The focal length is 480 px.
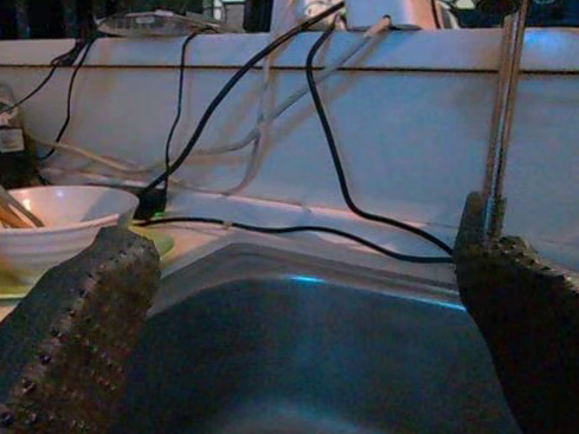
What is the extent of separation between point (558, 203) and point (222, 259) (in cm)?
32.6

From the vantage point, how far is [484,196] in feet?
1.365

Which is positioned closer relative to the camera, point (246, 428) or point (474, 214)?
point (474, 214)

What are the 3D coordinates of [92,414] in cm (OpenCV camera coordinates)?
(-3.0, 3.0, 7.1)

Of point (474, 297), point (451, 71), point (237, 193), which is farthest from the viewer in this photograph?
point (237, 193)

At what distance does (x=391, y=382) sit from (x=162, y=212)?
35.5cm

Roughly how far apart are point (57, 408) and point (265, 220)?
1.673 feet

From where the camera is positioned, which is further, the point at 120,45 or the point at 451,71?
the point at 120,45

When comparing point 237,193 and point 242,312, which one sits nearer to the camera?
point 242,312

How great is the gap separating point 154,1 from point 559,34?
0.540 metres

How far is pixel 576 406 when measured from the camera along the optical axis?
0.071m

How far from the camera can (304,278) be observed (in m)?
0.463

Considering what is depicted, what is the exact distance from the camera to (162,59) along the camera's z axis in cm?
58.6

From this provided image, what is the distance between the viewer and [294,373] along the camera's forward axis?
1.551 ft

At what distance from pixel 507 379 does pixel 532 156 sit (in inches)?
15.76

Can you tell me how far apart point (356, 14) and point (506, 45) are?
139 mm

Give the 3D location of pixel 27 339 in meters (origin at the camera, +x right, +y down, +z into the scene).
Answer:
(-0.035, 0.016, 0.062)

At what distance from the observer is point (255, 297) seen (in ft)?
1.513

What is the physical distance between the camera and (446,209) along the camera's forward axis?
0.476 meters

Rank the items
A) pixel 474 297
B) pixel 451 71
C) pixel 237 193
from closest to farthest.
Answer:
1. pixel 474 297
2. pixel 451 71
3. pixel 237 193

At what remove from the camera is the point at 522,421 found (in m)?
0.082

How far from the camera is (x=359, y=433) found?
1.511ft

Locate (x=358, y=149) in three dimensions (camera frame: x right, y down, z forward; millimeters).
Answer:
(71, -71, 499)
